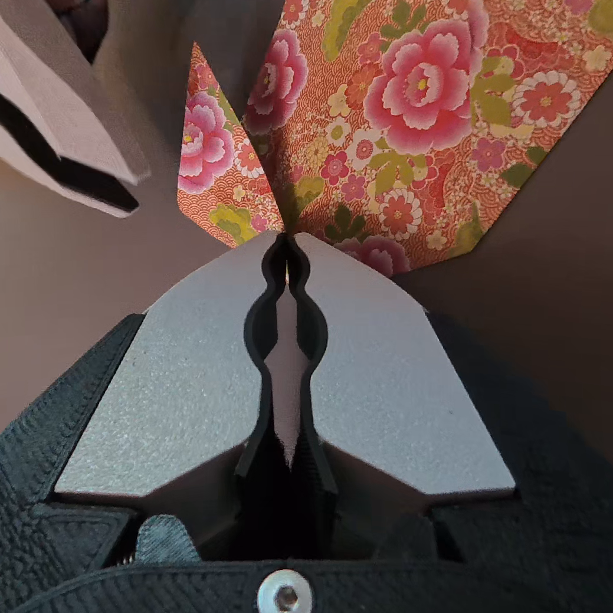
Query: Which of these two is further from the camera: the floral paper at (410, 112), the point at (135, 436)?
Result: The floral paper at (410, 112), I'd say.
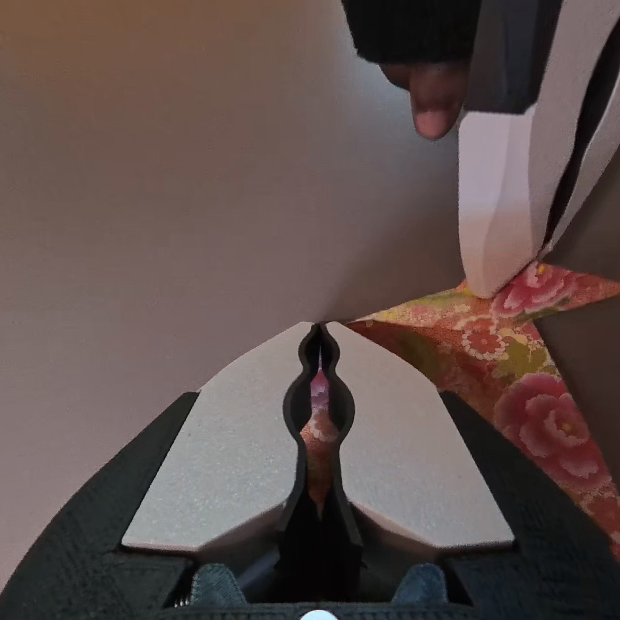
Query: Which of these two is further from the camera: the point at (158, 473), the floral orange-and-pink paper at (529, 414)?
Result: The floral orange-and-pink paper at (529, 414), I'd say.
